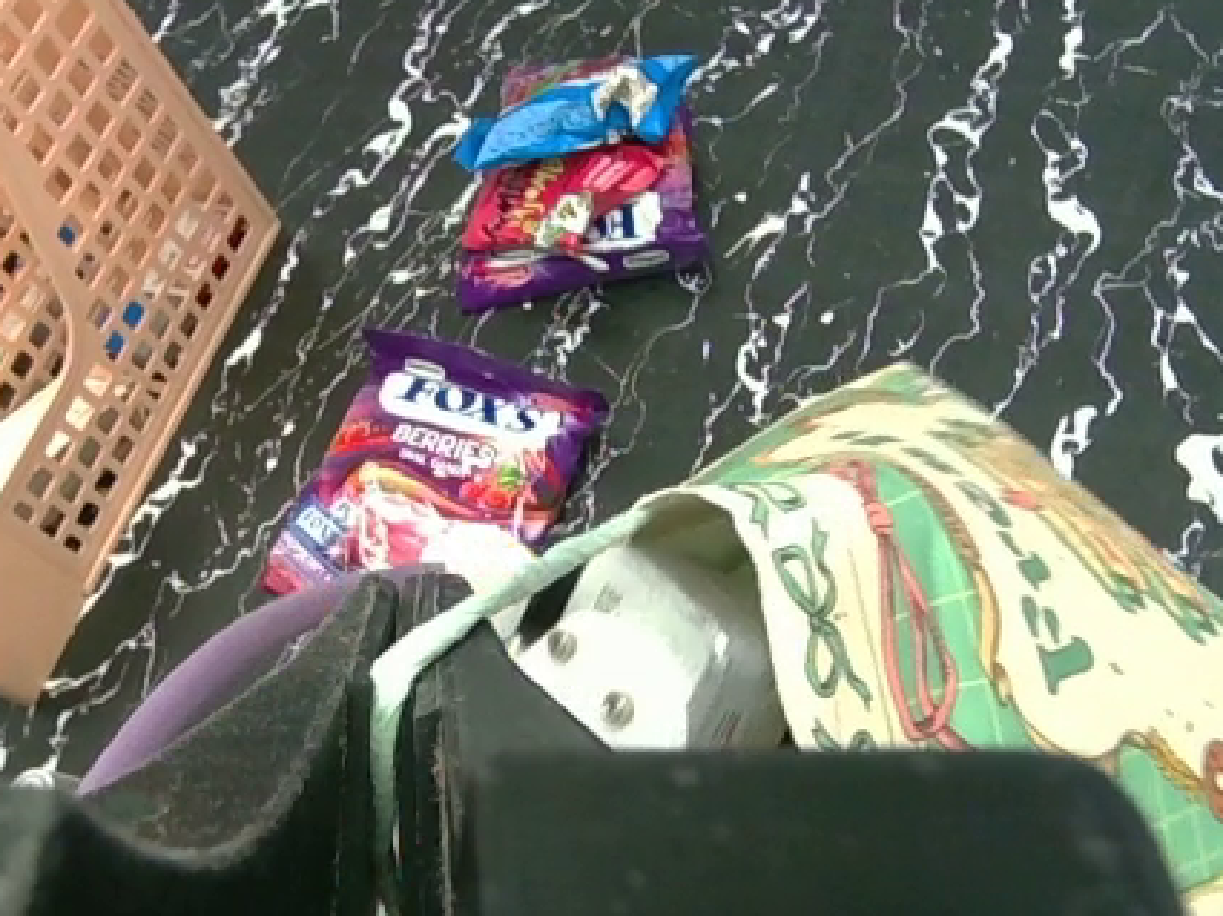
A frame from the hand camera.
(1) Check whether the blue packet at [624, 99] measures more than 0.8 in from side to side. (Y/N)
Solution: Y
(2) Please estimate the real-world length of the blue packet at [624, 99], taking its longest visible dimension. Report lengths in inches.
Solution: Maybe 4.4 in.
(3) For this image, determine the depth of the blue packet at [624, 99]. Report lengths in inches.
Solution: It's roughly 21.6 in from the lens.
